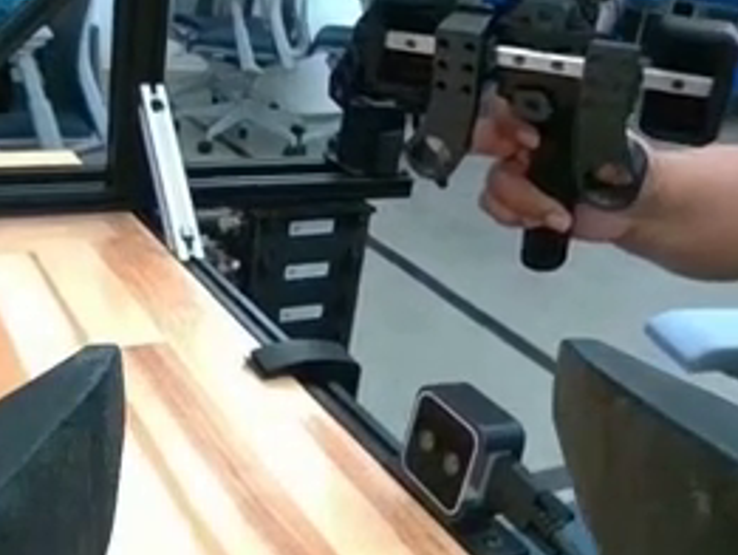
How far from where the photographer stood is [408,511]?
429 mm

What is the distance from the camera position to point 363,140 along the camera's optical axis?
0.865 m

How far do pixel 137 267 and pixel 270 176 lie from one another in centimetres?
22.3

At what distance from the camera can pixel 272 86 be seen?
3868 millimetres

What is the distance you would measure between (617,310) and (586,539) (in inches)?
106.28

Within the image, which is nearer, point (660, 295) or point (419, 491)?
point (419, 491)

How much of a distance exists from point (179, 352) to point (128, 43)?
0.287 meters

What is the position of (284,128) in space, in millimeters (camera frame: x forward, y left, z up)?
(3869, 369, 634)

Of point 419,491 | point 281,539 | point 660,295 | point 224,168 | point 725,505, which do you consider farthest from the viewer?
point 660,295

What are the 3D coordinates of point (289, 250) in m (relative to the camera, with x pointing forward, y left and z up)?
(0.838, 0.074, 0.025)

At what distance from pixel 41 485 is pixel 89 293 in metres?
0.541

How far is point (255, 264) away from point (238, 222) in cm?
4.3

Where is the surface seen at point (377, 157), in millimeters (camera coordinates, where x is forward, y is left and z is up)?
(868, -6, 114)

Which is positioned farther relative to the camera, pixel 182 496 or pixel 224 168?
pixel 224 168

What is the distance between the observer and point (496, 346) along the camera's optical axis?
263.5 cm

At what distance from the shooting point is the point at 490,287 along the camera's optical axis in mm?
3043

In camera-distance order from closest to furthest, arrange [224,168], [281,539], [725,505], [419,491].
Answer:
[725,505], [281,539], [419,491], [224,168]

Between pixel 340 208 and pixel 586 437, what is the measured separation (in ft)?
2.480

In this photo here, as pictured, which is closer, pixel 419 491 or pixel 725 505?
pixel 725 505

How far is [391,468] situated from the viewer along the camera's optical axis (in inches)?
18.05

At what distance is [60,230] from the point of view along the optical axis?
68.1 cm

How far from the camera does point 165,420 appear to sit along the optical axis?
465 millimetres

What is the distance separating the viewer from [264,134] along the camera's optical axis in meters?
3.807
